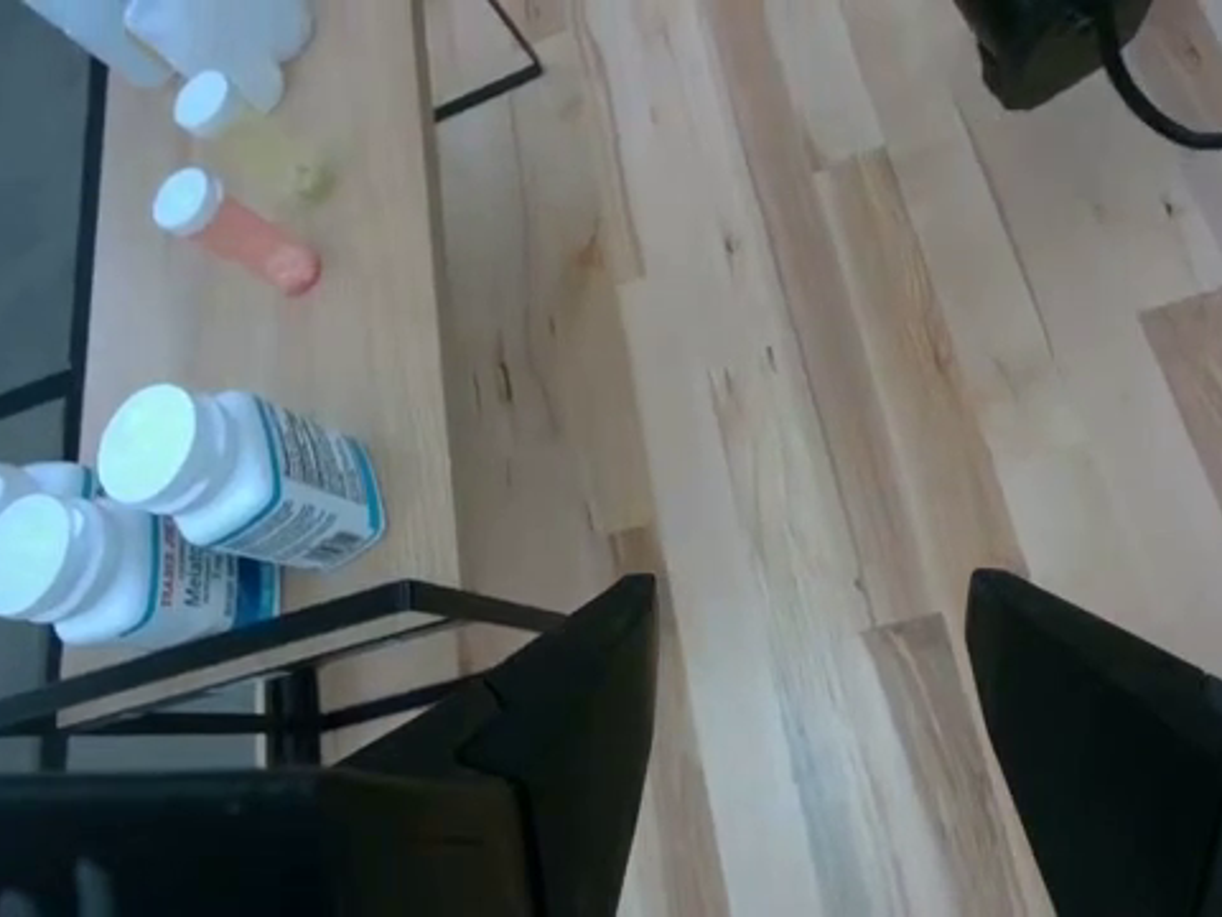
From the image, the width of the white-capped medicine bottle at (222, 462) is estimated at 5.2 centimeters.
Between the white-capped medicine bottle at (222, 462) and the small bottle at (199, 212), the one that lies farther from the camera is the small bottle.
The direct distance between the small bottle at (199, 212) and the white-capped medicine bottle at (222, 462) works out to 12.2 centimeters.
